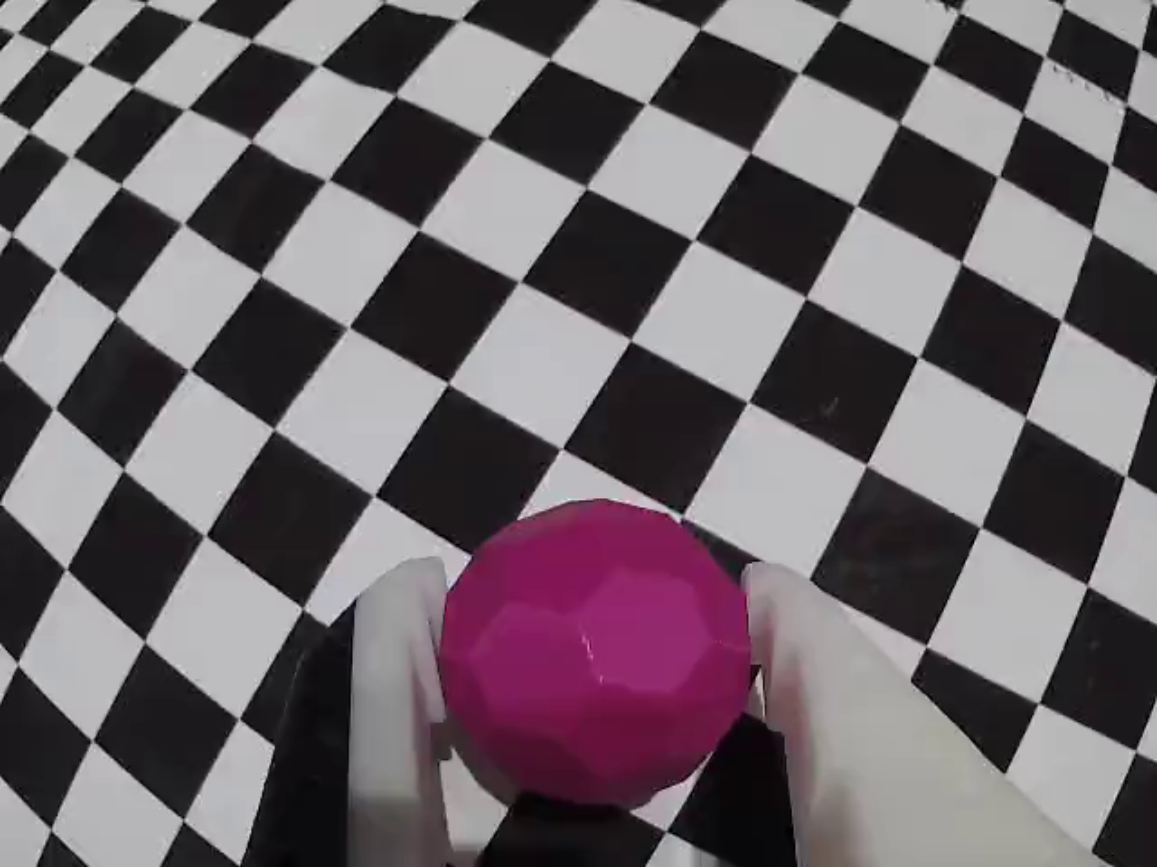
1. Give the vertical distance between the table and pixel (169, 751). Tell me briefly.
Relative to the table, the height of pixel (169, 751) is 0 millimeters.
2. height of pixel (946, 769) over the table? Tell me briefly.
Relative to the table, the height of pixel (946, 769) is 55 millimeters.
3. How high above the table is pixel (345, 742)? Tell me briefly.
Relative to the table, the height of pixel (345, 742) is 44 millimeters.
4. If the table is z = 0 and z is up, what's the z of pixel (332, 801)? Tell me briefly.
Pixel (332, 801) is 51 millimeters above the table.
